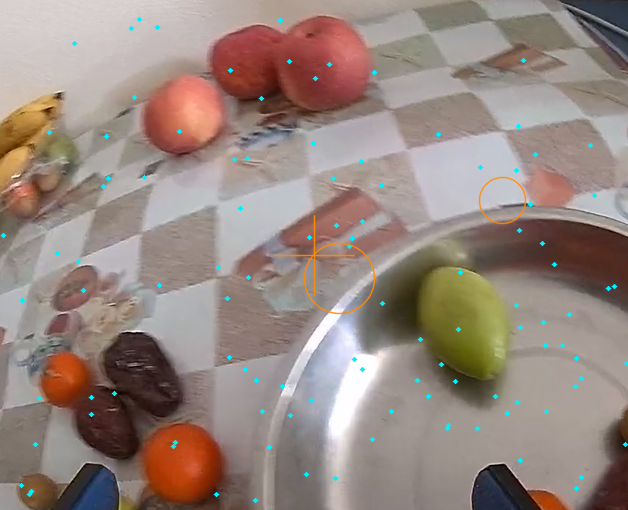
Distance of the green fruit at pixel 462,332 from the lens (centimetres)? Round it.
Approximately 18 cm

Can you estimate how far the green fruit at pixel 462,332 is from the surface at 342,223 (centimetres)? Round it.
Approximately 11 cm

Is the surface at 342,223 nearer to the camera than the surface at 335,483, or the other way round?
The surface at 335,483

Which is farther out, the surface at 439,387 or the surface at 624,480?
The surface at 439,387

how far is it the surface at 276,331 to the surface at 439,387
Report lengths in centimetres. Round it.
Approximately 9 cm

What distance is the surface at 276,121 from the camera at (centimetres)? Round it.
Approximately 38 cm

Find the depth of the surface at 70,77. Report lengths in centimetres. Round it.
Approximately 47 cm

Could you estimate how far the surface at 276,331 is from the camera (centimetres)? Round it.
Approximately 24 cm

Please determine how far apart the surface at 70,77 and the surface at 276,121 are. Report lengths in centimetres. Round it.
Approximately 30 cm

